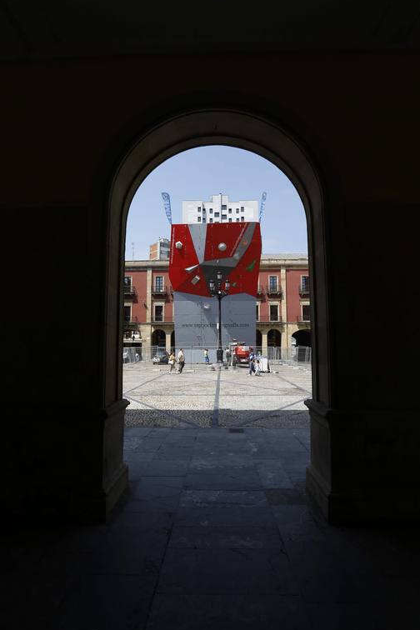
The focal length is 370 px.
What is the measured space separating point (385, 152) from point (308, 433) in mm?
4545

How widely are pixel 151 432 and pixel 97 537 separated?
11.4 ft

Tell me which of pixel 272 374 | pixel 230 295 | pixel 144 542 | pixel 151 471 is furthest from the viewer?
pixel 230 295

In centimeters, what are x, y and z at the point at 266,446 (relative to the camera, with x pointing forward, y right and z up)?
(536, 82, -190)

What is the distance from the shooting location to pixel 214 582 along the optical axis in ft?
7.39

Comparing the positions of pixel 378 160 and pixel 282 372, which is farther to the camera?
pixel 282 372

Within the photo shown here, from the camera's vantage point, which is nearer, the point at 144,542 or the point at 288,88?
the point at 144,542

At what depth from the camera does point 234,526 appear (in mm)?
2968

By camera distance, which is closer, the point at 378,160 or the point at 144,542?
the point at 144,542

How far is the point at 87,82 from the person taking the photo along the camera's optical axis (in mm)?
3428

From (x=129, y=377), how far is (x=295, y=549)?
48.2ft

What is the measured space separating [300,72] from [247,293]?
22.0m

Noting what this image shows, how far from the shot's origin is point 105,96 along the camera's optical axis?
342cm

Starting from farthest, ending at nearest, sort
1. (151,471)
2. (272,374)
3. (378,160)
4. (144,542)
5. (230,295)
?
1. (230,295)
2. (272,374)
3. (151,471)
4. (378,160)
5. (144,542)

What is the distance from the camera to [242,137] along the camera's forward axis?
12.9 ft

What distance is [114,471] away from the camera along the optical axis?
3.47 m

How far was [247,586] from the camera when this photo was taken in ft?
7.29

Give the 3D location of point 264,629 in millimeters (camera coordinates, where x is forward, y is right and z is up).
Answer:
(1872, 275, -1584)

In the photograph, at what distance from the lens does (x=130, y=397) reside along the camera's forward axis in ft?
33.8

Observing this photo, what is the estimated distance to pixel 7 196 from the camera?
3.36 m

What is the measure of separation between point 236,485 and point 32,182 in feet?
11.8

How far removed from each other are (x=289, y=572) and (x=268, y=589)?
0.79 ft

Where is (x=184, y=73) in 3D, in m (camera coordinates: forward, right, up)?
(3.43, -0.24, 2.28)
